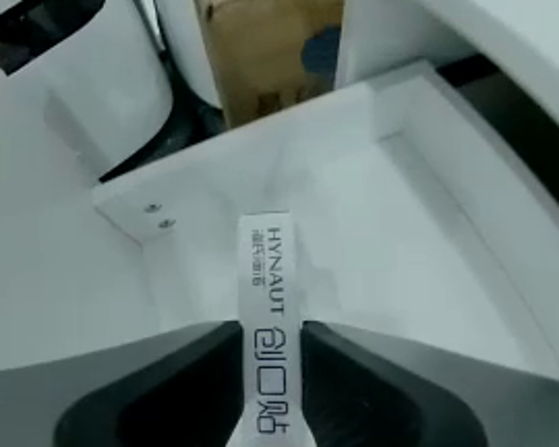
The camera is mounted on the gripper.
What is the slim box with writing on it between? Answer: It is between the two dark fingers of the gripper.
At what distance from the camera does the open white desk drawer at (442, 245) appear? Answer: The range from the camera to the open white desk drawer at (442, 245) is 25.1cm.
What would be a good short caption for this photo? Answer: Gripper holding a box over a white drawer
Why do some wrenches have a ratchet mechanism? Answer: A ratchet lets you keep turning a fastener by swinging the handle back and forth without lifting the tool off.
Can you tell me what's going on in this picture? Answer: A gripper with dark fingers holds a slim white box with printed lettering over an open, empty-looking white drawer.
Find which of the spot at pixel (518, 344) and the spot at pixel (537, 77) lies farther from the camera. Answer: Depth comparison of the spot at pixel (518, 344) and the spot at pixel (537, 77): the farther is the spot at pixel (518, 344).
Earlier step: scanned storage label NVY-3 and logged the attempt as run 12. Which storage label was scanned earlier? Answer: The storage label scanned earlier was NVY-3.
